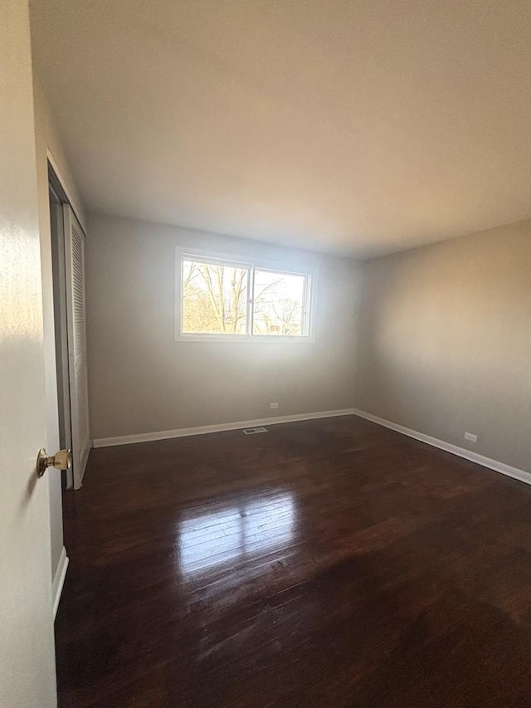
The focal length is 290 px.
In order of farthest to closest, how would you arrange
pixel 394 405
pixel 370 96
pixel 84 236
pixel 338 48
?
pixel 394 405 > pixel 84 236 > pixel 370 96 > pixel 338 48

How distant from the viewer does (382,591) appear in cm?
156

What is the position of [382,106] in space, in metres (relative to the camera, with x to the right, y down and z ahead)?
(0.61, -1.29, 1.52)

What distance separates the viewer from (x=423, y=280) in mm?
3820

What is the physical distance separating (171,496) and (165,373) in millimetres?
1550

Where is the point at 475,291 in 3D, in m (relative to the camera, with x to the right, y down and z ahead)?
(2.35, -0.69, 3.25)

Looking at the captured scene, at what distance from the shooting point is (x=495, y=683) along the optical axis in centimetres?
117

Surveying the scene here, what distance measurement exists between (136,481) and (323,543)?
165cm

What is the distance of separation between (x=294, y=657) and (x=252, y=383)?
9.79 feet

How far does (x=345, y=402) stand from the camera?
4926 millimetres

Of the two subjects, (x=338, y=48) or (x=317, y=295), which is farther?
(x=317, y=295)

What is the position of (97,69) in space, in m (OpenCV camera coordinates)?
(-0.79, -1.34, 1.37)

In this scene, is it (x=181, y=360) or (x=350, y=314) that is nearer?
(x=181, y=360)

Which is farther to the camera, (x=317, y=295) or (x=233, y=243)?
(x=317, y=295)

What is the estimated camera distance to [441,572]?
5.61ft

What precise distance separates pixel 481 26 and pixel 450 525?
9.03 ft

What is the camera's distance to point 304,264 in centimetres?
431

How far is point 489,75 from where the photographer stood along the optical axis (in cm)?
131

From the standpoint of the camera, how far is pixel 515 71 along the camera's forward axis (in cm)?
129

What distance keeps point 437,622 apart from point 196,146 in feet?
9.79

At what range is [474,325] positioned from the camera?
129 inches

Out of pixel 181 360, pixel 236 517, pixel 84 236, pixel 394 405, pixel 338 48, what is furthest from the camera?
pixel 394 405

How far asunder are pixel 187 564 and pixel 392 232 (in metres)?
3.68
